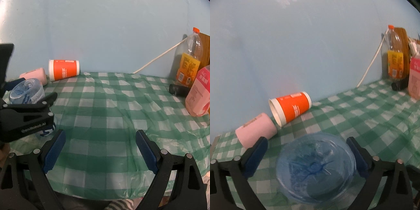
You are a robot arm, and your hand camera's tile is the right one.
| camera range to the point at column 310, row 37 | 10.3 inches |
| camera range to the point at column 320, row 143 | 3.3 inches |
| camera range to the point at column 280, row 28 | 8.7 inches |
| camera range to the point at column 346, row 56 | 12.6 inches |
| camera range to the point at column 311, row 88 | 13.5 inches |
